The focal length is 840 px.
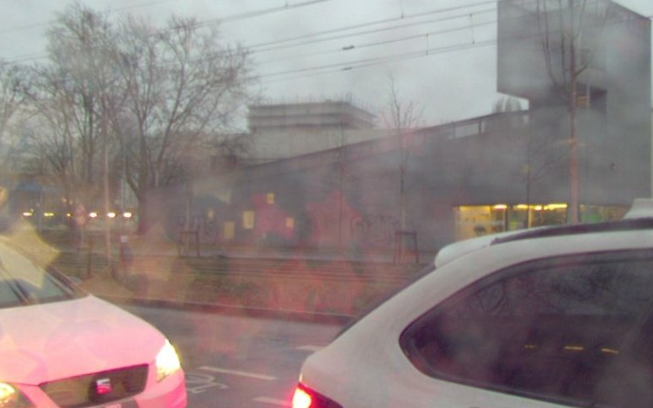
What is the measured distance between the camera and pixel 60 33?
73.3 m

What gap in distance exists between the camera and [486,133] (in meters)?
45.6

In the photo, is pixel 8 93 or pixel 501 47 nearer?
pixel 501 47

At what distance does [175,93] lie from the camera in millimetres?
72991

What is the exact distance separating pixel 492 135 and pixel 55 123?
4224 cm

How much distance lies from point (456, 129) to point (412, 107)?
2219cm

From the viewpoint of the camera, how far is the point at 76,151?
6057cm

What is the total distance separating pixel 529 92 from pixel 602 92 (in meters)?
3.84

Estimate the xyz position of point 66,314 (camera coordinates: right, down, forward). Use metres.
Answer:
(-1.52, 0.63, 4.91)

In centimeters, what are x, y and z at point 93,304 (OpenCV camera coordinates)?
(-146, 62, 530)

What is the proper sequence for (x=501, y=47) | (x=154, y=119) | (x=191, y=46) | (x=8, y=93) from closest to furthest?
(x=501, y=47), (x=8, y=93), (x=154, y=119), (x=191, y=46)

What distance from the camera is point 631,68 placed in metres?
47.2

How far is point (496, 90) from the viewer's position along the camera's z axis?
4523cm

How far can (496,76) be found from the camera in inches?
1781

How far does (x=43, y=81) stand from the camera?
6332 cm

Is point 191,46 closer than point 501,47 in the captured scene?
No

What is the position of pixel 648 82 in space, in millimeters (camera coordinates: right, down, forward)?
(18796, -6922, 48863)

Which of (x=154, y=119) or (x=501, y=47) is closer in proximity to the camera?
(x=501, y=47)

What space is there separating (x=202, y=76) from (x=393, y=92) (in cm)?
5565

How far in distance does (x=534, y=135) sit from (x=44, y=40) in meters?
50.7

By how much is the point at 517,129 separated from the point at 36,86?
40.1 meters

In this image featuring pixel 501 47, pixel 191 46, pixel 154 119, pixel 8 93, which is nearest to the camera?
pixel 501 47

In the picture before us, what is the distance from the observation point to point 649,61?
4917cm
